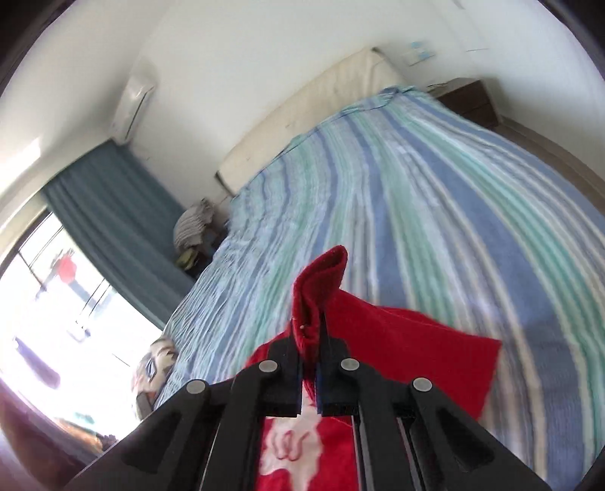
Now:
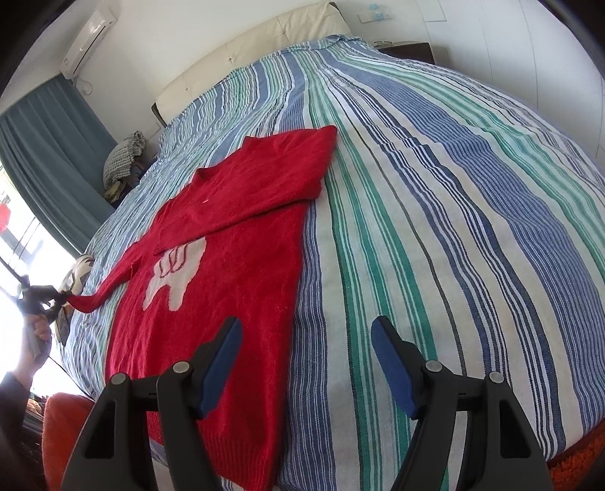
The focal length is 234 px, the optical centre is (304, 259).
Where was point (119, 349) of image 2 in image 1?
hidden
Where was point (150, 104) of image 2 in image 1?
[213, 172]
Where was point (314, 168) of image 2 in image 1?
hidden
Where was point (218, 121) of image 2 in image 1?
[290, 203]
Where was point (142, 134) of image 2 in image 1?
[210, 200]
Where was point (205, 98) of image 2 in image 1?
[269, 171]
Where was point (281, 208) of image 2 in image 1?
hidden
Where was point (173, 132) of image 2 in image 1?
[243, 205]
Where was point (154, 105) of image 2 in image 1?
[217, 173]
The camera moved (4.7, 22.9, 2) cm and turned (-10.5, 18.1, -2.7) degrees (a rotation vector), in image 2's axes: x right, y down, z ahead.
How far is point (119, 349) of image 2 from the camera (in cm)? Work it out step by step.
In image 1: hidden, so can't triangulate
Depth ≈ 23.9 cm
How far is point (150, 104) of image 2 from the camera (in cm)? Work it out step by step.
In image 1: (213, 172)
Lens distortion: too large to triangulate
Depth ≈ 143.9 cm
